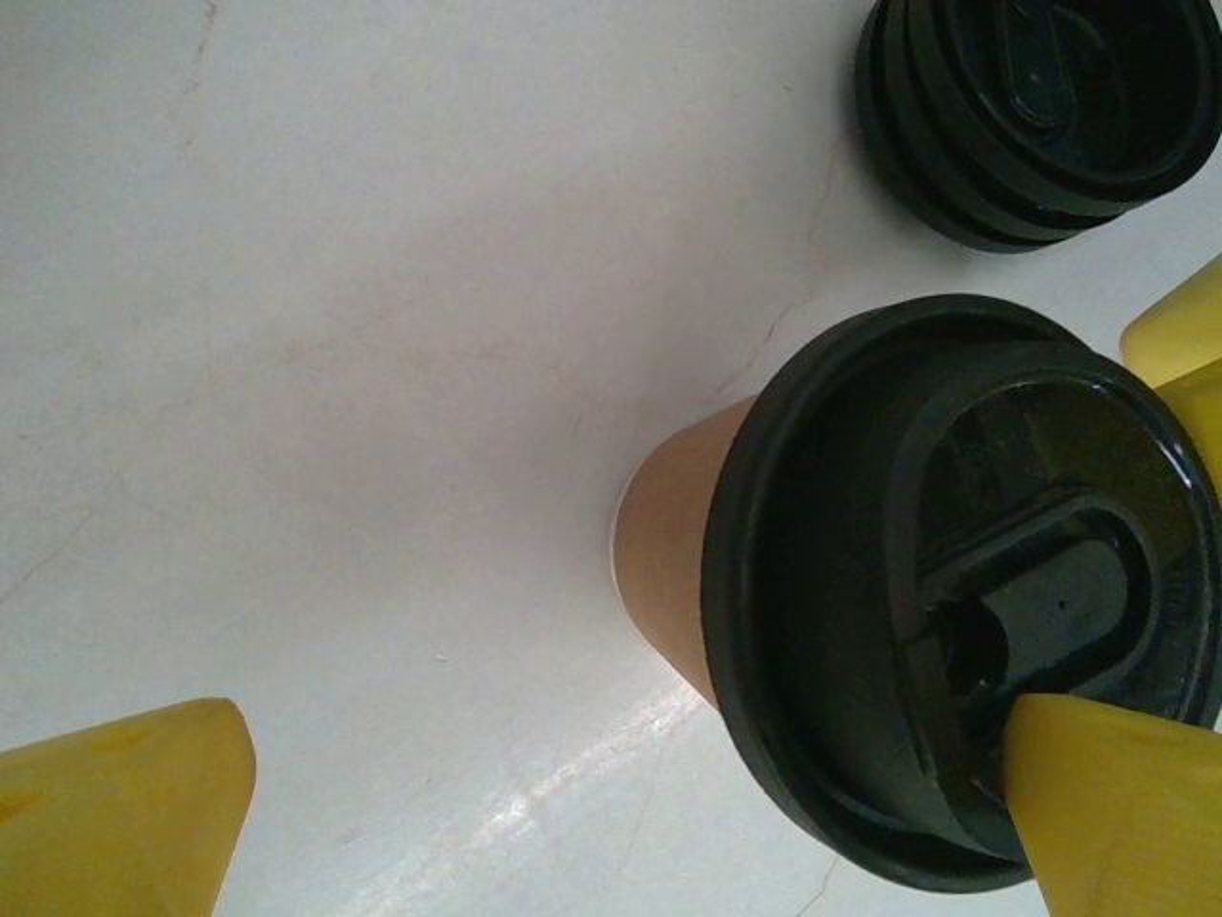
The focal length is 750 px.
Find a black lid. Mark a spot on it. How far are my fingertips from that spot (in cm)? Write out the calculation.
Where the fingertips would meet: at (624, 736), depth ≈ 9.4 cm
Black lid: at (965, 516), depth ≈ 9.7 cm
Forward = object depth − fingertip depth = 9.7 − 9.4 = 0.3 cm
Right of the fingertips ≈ 4.4 cm
Down from the fingertips ≈ -2.7 cm
Straight-line distance = √(forward² + right² + down²) = √(0.3² + 4.4² + (-2.7)²) = 5.2 cm
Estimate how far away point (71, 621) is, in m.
0.154
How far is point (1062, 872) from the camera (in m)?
0.083
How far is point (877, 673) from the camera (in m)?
0.089
